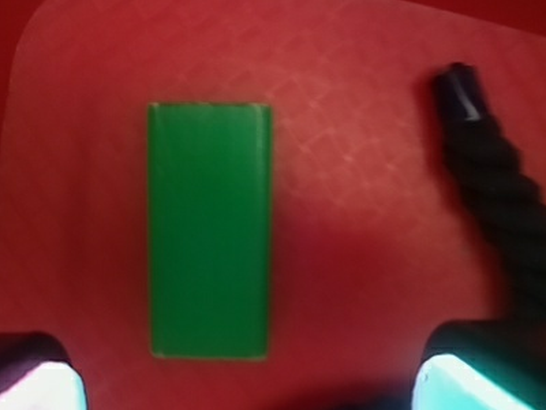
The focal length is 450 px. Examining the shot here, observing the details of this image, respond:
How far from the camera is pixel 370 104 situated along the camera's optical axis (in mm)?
146

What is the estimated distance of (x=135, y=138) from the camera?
14.0 centimetres

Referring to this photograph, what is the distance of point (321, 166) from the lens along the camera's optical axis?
0.477ft

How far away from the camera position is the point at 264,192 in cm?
13.0

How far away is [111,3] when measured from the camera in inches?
5.40

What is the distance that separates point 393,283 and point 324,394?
0.141 ft

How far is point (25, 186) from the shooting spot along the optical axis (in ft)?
0.452

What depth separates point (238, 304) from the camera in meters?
0.132

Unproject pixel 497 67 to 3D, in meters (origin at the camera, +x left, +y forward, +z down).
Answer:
(-0.073, 0.147, -0.044)

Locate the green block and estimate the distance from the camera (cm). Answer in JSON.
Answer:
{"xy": [210, 228], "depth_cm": 13.0}

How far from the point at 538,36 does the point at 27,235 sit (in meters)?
0.179

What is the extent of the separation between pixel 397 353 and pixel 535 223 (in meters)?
0.059

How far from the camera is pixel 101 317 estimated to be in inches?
5.63

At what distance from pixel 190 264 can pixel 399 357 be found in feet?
0.250

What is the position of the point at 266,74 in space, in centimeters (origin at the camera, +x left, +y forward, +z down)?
(0.2, 14.2, -4.1)
